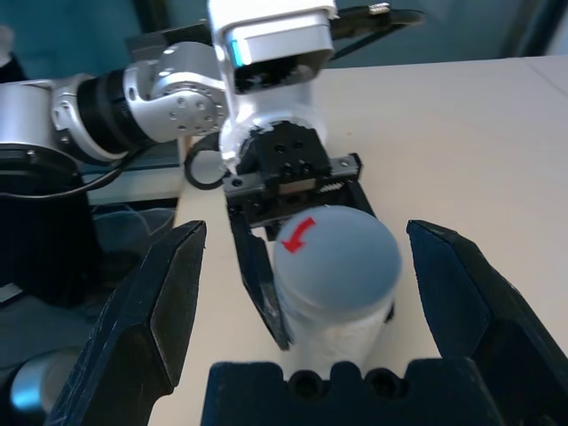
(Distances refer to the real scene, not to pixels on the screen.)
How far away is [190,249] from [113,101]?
0.225 metres

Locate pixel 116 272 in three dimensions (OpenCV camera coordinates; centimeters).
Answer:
(-55.3, 20.5, 118.0)

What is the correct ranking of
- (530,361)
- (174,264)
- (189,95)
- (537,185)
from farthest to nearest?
(537,185) → (189,95) → (174,264) → (530,361)

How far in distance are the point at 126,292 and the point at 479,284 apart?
3.39 inches

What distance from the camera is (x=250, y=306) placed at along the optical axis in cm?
32.4

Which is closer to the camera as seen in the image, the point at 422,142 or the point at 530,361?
the point at 530,361

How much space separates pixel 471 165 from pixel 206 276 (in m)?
0.366

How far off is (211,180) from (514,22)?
1.455 m

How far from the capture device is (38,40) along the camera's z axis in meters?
1.096

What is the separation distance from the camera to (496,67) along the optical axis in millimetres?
683

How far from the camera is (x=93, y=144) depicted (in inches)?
11.61

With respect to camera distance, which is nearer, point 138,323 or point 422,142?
point 138,323

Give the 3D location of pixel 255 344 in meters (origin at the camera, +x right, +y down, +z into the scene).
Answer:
(-0.021, 0.113, 0.298)

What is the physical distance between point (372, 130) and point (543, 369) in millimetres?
493

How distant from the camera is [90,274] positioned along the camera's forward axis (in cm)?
116.8

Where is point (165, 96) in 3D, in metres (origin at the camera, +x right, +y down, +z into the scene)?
(-0.090, -0.092, 0.275)

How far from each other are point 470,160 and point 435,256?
0.423 metres

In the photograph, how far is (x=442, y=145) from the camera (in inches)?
19.39

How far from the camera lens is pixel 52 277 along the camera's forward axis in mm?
981

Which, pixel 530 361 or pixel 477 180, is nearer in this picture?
pixel 530 361

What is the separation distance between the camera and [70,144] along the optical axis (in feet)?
0.961

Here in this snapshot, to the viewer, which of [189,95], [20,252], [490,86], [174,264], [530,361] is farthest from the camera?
[20,252]

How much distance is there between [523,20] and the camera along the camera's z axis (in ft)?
4.239
